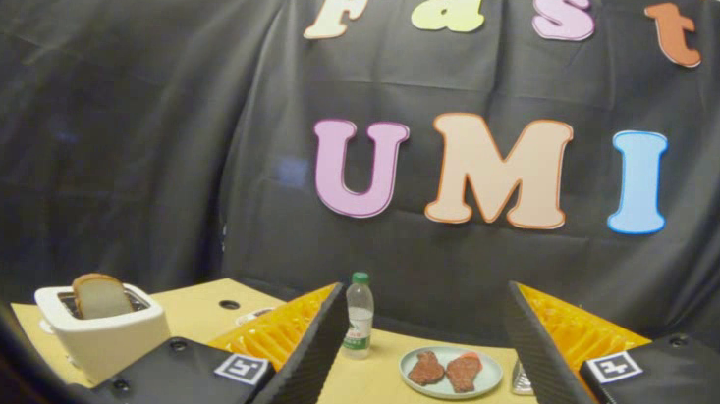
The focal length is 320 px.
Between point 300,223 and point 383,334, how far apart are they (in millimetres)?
439

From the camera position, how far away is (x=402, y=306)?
2.757 feet

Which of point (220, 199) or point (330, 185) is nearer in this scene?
point (330, 185)

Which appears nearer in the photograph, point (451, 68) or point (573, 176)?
point (573, 176)

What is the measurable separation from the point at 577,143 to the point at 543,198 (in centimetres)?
18.6

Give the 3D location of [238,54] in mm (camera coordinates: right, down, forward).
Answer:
(-473, -573, 989)

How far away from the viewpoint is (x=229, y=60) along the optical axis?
3.198ft

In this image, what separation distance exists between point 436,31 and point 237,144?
766 mm

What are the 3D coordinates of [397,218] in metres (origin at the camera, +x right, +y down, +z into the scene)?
(0.096, 0.049, 0.840)

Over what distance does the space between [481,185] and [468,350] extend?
45.1 cm

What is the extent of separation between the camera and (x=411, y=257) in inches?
32.52

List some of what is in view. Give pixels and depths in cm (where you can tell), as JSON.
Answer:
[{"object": "small bottle", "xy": [360, 315], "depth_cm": 58.9}, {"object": "pale plate", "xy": [487, 384], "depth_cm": 47.8}, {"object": "white toaster", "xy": [104, 337]}]

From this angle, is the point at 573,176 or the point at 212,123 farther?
the point at 212,123

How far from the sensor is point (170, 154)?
88.9cm

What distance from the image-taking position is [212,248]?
3.444ft

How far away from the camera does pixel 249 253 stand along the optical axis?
3.408ft

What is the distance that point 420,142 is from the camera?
814mm

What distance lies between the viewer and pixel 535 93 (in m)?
0.691
